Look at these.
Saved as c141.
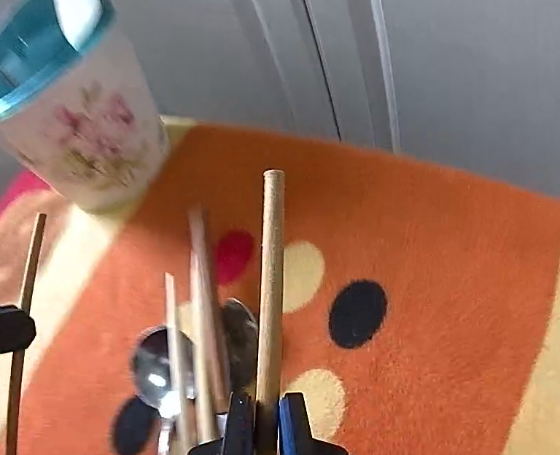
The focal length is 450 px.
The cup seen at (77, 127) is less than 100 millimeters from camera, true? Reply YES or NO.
NO
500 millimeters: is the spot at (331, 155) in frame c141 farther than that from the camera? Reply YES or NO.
NO
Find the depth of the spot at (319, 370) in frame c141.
roughly 200 millimeters
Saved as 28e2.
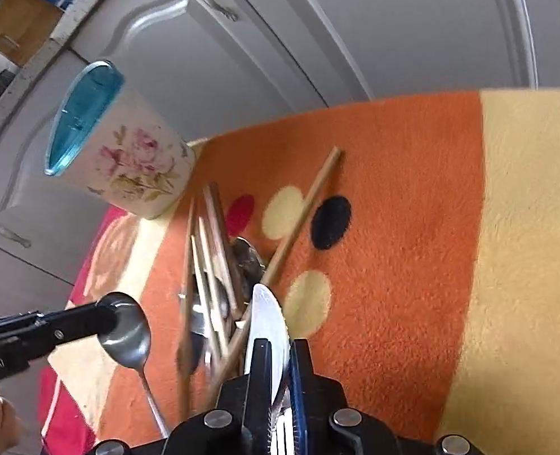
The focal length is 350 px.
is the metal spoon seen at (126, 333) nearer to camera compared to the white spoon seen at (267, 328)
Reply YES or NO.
NO
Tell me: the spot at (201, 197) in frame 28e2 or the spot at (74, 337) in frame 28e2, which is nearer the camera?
the spot at (74, 337) in frame 28e2
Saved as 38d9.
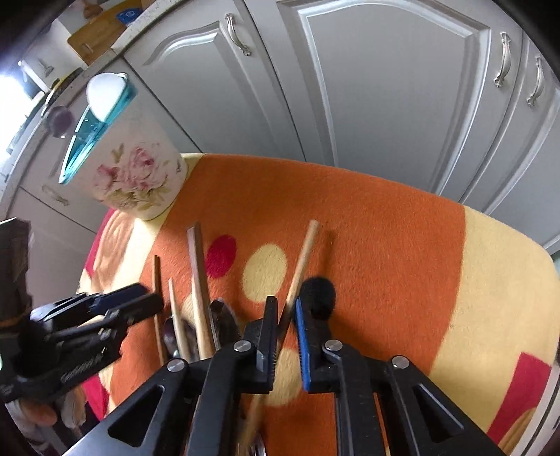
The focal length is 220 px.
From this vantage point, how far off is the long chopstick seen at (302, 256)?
roughly 141 millimeters
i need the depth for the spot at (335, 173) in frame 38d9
roughly 160 millimeters
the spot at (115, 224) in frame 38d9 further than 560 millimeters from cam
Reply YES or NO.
NO
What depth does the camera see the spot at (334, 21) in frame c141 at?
roughly 513 millimeters
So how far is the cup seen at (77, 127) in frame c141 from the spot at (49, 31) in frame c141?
roughly 112 millimeters
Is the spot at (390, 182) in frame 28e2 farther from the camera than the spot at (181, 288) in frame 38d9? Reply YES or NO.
YES
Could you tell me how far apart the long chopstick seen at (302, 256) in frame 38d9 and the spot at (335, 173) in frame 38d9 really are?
roughly 73 millimeters
